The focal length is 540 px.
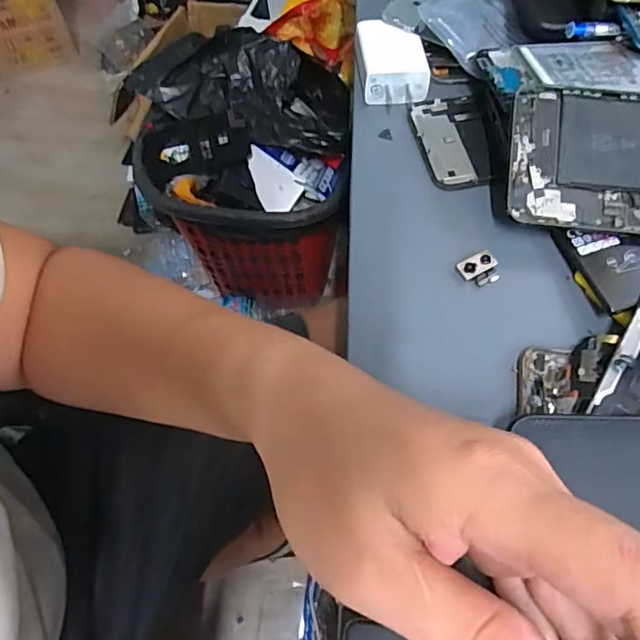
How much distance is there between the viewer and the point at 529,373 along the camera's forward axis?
0.833 feet

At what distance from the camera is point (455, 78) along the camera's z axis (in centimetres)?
34.6

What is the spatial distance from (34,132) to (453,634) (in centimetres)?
150.1

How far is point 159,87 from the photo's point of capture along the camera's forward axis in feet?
2.538

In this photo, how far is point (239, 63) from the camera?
0.783m

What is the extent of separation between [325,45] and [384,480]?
853mm

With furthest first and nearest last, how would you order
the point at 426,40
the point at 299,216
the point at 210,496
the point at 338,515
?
the point at 299,216 > the point at 210,496 > the point at 426,40 > the point at 338,515

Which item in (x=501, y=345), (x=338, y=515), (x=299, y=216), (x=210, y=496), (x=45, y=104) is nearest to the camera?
(x=338, y=515)

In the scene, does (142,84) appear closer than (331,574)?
No

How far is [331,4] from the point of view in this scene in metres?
0.798

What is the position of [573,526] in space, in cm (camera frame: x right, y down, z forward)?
(6.3, 5.1, 13.1)

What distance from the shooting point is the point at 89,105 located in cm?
137.8

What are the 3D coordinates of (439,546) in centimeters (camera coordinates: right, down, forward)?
(3.5, 6.5, 15.6)

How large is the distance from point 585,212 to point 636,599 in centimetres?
20.6

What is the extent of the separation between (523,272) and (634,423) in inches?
3.75

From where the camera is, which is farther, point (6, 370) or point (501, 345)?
point (6, 370)

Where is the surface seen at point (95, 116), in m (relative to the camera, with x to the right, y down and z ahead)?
(-0.546, -0.502, 1.366)

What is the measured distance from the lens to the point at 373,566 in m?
0.155

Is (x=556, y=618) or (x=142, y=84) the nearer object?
(x=556, y=618)

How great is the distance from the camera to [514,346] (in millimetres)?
261

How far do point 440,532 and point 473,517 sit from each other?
0.011m

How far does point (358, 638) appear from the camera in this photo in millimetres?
199

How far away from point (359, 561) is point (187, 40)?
852 mm
